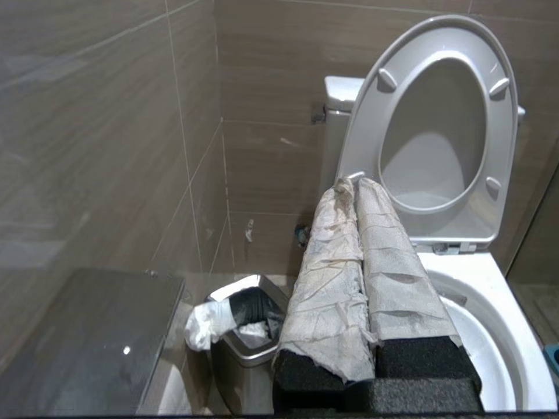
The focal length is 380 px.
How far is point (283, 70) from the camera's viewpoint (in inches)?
39.64

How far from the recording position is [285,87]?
3.382 ft

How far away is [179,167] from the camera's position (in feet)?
2.376

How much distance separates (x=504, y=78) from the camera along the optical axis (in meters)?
0.700

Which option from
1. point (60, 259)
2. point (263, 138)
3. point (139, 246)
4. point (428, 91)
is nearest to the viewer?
point (60, 259)

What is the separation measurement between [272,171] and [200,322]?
1.700 feet

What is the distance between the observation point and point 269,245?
1359 millimetres

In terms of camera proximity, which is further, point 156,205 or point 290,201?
point 290,201

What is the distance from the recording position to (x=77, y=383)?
298mm

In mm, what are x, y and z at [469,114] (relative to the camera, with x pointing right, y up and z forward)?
(385, 194, 739)

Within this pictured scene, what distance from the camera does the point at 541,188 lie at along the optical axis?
112.5 cm

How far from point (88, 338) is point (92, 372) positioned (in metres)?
0.035

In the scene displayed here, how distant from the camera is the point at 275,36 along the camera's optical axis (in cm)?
95.9

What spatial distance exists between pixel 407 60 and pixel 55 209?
2.016 feet

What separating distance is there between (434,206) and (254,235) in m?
0.674

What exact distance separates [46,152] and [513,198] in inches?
49.23

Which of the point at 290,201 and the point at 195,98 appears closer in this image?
the point at 195,98

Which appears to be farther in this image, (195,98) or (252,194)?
(252,194)

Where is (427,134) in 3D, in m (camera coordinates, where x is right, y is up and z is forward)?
(0.307, 0.157, 0.768)

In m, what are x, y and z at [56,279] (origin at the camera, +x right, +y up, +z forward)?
(-0.203, -0.064, 0.366)

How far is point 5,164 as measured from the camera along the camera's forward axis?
0.298 meters

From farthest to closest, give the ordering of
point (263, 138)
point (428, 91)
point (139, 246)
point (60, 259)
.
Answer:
1. point (263, 138)
2. point (428, 91)
3. point (139, 246)
4. point (60, 259)

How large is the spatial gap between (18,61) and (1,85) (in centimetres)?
2.7
